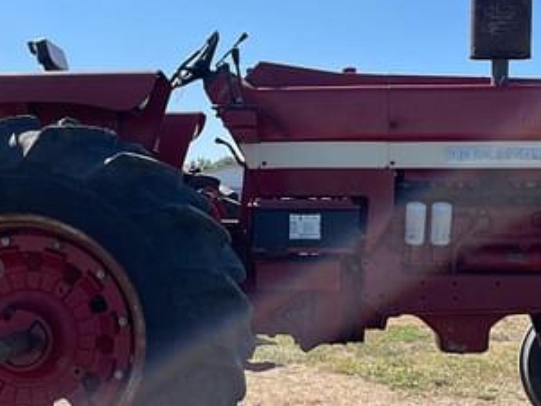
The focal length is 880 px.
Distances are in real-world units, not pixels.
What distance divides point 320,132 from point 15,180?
149 cm

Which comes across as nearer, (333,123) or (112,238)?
(112,238)

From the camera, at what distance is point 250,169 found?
4.18 m

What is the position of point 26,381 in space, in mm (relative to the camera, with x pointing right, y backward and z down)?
(-919, -3340, 673)

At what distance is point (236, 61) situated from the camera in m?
4.17

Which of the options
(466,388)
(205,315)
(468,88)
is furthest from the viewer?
(466,388)

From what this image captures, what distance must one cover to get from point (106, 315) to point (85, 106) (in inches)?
44.8

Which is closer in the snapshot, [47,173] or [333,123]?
[47,173]

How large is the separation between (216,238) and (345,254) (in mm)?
1034

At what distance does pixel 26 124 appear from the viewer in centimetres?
342

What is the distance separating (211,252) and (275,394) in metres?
3.00

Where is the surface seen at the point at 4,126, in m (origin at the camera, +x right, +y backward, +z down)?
(-1.00, -3.36, -0.29)

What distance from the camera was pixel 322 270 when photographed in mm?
4081

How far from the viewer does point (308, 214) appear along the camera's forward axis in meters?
4.09

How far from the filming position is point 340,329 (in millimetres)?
4129

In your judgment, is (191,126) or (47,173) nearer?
(47,173)

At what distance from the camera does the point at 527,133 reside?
13.3ft

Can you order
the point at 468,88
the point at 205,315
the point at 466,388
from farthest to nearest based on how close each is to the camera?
the point at 466,388, the point at 468,88, the point at 205,315

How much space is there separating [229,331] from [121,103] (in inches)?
49.2

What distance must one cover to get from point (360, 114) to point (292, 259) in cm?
75

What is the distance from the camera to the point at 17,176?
126 inches

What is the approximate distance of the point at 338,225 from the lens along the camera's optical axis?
13.4 ft

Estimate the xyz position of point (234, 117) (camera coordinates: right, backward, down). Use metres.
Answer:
(-0.16, -4.06, -0.39)
